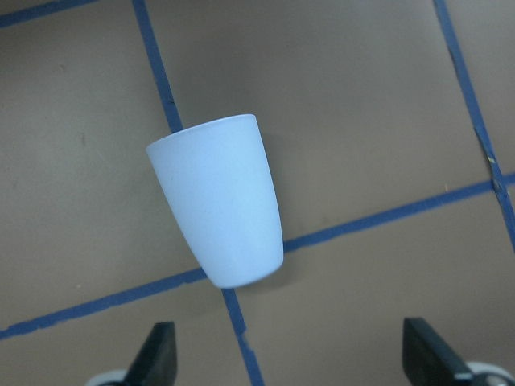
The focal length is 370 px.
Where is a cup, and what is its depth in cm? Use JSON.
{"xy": [210, 165], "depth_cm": 22.7}
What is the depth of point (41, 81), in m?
0.299
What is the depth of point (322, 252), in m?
0.302
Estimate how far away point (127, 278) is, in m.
0.296
